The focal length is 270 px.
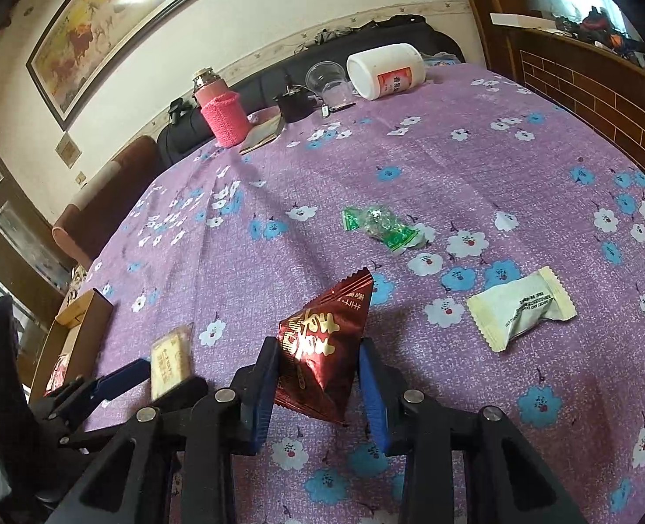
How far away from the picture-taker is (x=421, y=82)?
0.354 m

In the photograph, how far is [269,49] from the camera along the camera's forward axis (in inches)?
46.67

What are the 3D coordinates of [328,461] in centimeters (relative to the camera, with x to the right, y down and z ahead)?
(0.4, 9.3, 10.1)

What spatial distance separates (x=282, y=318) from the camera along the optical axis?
0.552ft

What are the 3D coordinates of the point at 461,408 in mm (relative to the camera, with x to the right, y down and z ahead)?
(63, 65, 96)

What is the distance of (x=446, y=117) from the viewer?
25.9cm

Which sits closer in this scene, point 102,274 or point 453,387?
point 453,387

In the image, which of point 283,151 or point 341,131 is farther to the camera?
point 283,151

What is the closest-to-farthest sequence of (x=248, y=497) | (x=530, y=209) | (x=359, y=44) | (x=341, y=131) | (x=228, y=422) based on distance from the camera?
(x=228, y=422) → (x=248, y=497) → (x=530, y=209) → (x=341, y=131) → (x=359, y=44)

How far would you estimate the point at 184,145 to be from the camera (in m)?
1.372

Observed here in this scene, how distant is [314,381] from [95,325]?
0.324 metres

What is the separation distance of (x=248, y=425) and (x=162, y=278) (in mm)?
258

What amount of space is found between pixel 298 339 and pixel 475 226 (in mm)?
133

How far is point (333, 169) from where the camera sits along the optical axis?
0.871 ft

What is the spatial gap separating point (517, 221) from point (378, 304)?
0.361 ft

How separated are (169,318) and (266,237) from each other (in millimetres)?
121

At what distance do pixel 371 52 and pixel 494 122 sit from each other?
0.233 m

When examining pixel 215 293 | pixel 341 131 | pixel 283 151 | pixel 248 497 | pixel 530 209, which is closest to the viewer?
pixel 248 497

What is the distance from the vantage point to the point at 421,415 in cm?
6.6

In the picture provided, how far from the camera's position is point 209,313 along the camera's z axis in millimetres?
200

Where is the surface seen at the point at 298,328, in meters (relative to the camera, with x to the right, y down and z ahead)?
(-0.010, 0.029, 0.114)

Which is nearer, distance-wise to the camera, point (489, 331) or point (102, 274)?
point (489, 331)

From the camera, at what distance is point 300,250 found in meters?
0.191
